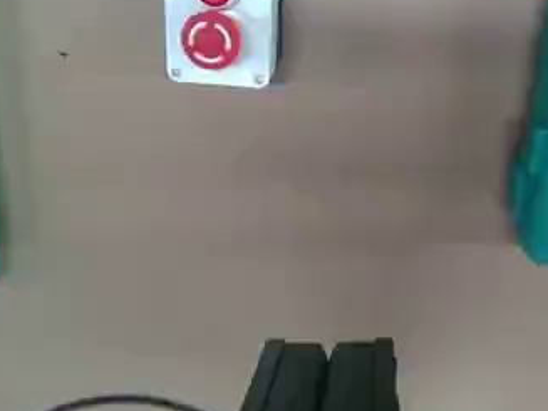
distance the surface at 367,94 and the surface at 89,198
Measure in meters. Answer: 0.260 meters
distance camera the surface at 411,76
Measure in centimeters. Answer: 50.4 centimeters
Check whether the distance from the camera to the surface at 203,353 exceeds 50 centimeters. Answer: yes
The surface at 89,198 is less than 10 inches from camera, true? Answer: no
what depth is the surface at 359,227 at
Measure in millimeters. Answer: 570 millimeters
